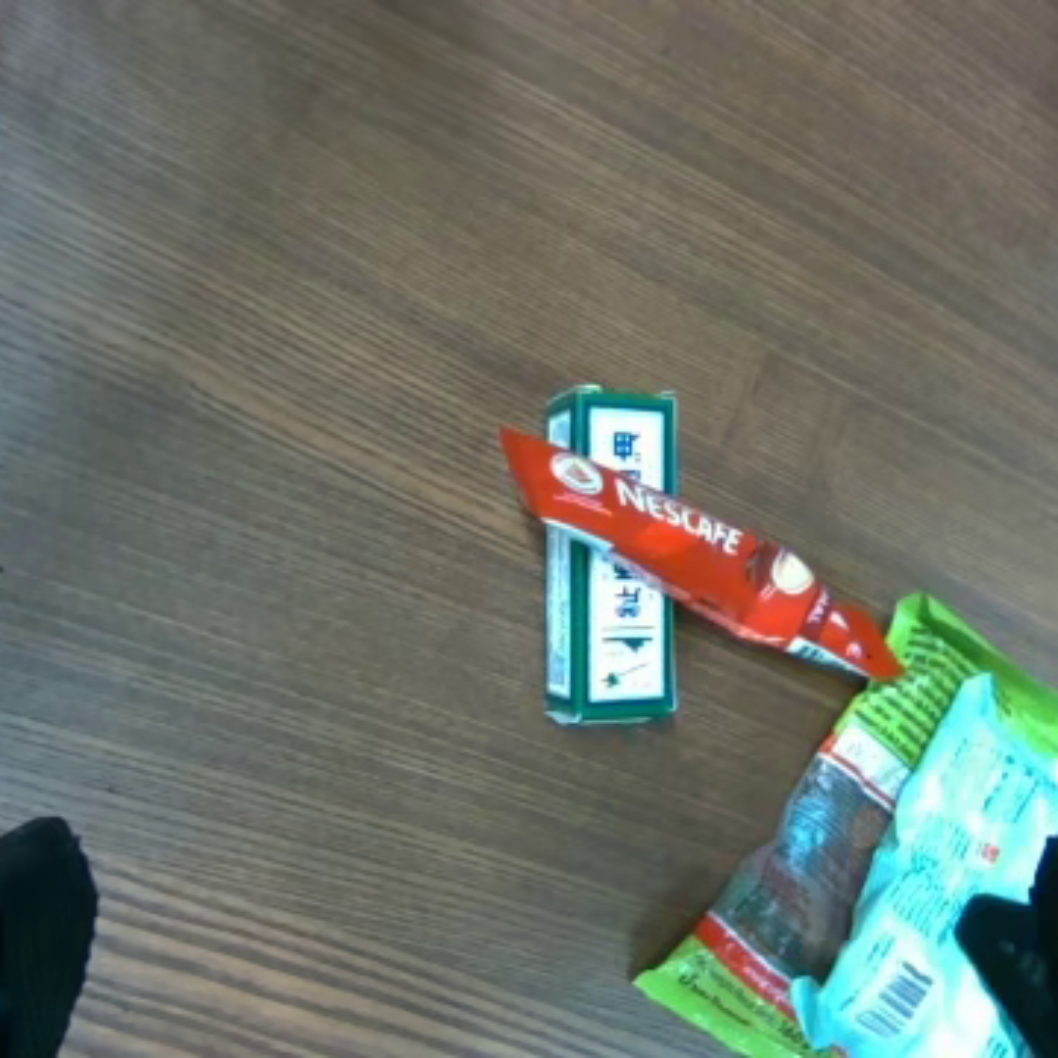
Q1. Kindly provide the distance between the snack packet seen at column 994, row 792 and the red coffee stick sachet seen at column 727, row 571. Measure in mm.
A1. 120 millimetres.

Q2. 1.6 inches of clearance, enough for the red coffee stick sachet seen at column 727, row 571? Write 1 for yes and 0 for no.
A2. 1

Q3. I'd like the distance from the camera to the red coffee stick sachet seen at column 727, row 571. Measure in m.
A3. 0.283 metres.

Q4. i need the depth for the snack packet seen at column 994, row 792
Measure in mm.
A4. 309 millimetres.

